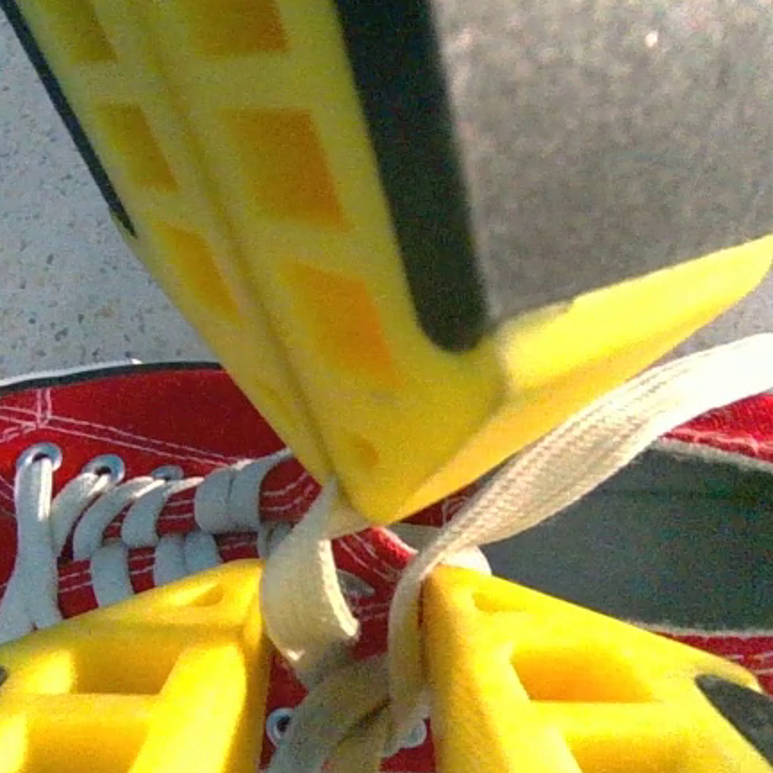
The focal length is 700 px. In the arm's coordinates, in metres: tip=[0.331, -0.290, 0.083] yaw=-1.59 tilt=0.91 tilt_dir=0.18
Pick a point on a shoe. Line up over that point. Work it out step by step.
Shoe: pixel (704, 515)
Spot straight below the gripper: (346, 604)
Error right in the picture ≈ 0.057 m
Error up in the picture ≈ 0.018 m
Picture right, in the arm's axes = (cos(yaw), sin(yaw)) = (cos(-1.59), sin(-1.59)) = (-0.019, -1.000)
Picture up, in the arm's axes = (-sin(yaw), cos(yaw)) = (1.000, -0.019)
Move = error right × picture right + error up × picture up = 0.057 × (-0.019, -1.000) + 0.018 × (1.000, -0.019) = (0.017, -0.057) m
Target = tip + move = (0.331, -0.290) + (0.017, -0.057) = (0.348, -0.347) m
Distance to move = √(0.017² + (-0.057)²) = 0.059 m
Already lined up (within 0.02 m)? 0.059 ≥ 0.02, so no
